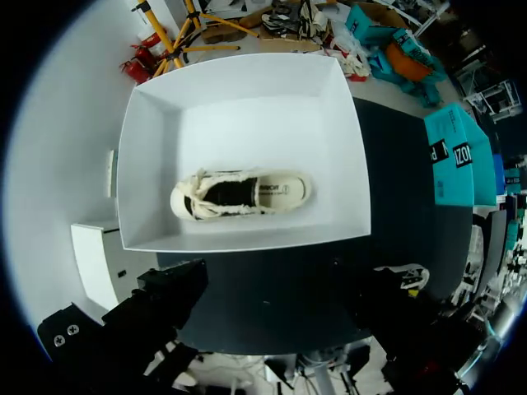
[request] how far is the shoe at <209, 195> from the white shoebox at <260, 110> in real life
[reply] approximately 21.2 cm
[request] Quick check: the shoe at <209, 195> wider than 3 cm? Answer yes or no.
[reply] yes
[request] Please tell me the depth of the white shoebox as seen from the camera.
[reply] approximately 34.0 cm
